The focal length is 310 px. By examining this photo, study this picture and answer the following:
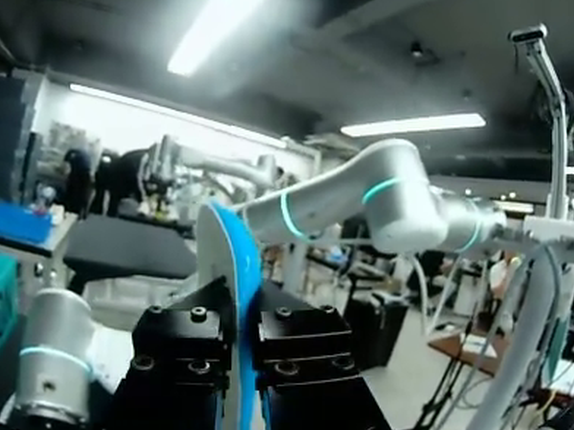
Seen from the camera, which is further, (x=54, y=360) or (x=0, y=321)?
(x=0, y=321)

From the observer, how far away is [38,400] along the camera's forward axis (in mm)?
207

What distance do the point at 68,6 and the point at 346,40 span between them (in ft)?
10.883

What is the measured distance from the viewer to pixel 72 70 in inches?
140.00

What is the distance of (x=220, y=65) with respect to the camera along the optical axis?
12.002 ft

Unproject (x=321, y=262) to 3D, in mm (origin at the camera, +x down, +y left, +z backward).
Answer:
(389, -284, -2499)

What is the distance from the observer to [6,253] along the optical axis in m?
0.941

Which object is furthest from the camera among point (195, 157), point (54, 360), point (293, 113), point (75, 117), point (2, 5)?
point (293, 113)

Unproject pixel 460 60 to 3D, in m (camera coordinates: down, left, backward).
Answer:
(-1.509, -1.905, -2.596)

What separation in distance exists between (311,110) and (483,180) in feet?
12.534

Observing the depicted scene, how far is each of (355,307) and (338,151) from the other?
3392mm

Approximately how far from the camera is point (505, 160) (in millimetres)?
4588

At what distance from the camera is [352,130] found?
464.8 cm

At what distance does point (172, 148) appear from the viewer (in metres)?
1.360

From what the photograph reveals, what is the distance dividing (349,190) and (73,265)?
3.763 feet

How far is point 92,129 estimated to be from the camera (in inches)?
155.06

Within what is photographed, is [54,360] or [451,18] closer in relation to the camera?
[54,360]

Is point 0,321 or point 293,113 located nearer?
point 0,321

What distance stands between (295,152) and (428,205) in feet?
15.450

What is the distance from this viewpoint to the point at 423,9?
203.6cm

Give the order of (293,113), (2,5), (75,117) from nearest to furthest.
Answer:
(2,5) < (75,117) < (293,113)

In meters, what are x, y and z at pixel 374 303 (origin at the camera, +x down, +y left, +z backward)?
(0.644, -0.635, -2.114)

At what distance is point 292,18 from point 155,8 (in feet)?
4.781
